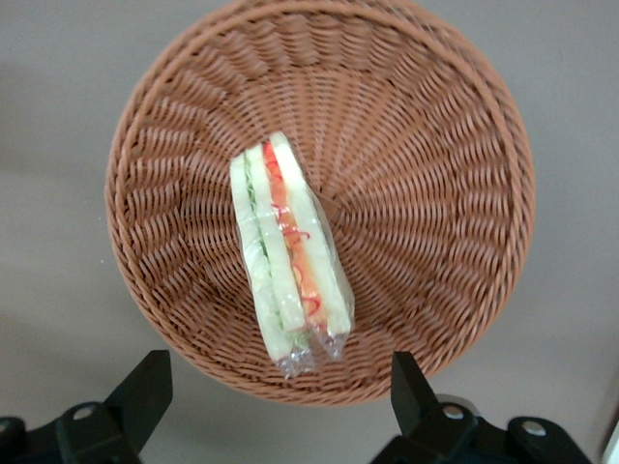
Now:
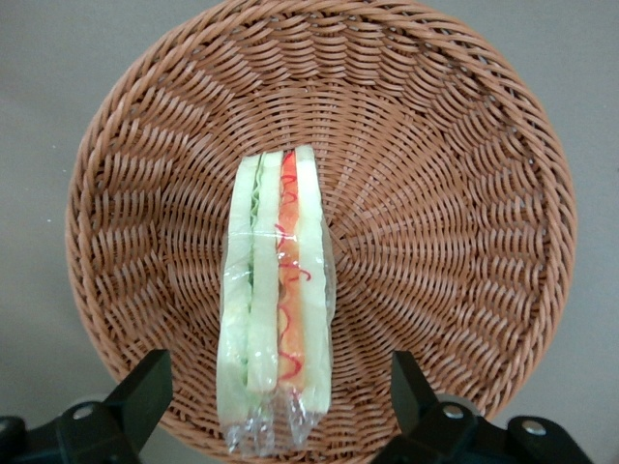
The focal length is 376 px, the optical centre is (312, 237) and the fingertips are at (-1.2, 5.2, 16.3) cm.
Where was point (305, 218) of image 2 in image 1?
[292, 192]
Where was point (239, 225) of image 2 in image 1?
[244, 214]
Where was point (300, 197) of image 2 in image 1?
[284, 176]
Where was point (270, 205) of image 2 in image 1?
[263, 190]
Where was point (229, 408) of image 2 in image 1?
[276, 348]
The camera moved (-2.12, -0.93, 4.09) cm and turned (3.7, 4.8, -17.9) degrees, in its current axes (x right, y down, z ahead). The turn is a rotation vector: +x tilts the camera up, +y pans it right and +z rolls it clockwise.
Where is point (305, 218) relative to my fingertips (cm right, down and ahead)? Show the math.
Same point in image 1: (292, 192)
Lens distortion: small
Corrected for the turn = (292, 192) rotated by (-3.7, -4.8, 17.9) degrees = (272, 207)
Shift in x = 272 - 305 = -33 px
Pixels from centre = 272 - 312 = -40 px
Depth = (focal length · move right - pixels from centre · move ahead) / shift = (376 · (-2.12) - (-40) · 4.09) / (-33) = (-797.12 - (-163.6)) / (-33) = -633.52 / (-33) = 19.2 cm
Right of the camera = (x - centre x) · depth / focal length = (305 - 312) · 19.2 / 376 = -0.4 cm
Down from the camera = (y - centre y) · depth / focal length = (218 - 237) · 19.2 / 376 = -1.0 cm
Offset = (right, down, depth) - fingertips = (-0.4, -1.0, 19.2) - (-1.2, 5.2, 16.3) = (0.8, -6.2, 2.9) cm
Between the fingers? no
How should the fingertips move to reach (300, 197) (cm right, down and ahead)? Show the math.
Same point in image 1: (284, 176)
Lens distortion: small
Corrected for the turn = (284, 176) rotated by (-3.7, -4.8, 17.9) degrees = (269, 189)
Shift in x = 269 - 300 = -31 px
Pixels from centre = 269 - 312 = -43 px
Depth = (focal length · move right - pixels from centre · move ahead) / shift = (376 · (-2.12) - (-43) · 4.09) / (-31) = (-797.12 - (-175.87)) / (-31) = -621.25 / (-31) = 20.0 cm
Right of the camera = (x - centre x) · depth / focal length = (300 - 312) · 20.0 / 376 = -0.6 cm
Down from the camera = (y - centre y) · depth / focal length = (197 - 237) · 20.0 / 376 = -2.1 cm
Offset = (right, down, depth) - fingertips = (-0.6, -2.1, 20.0) - (-1.2, 5.2, 16.3) = (0.6, -7.3, 3.7) cm
Between the fingers? no
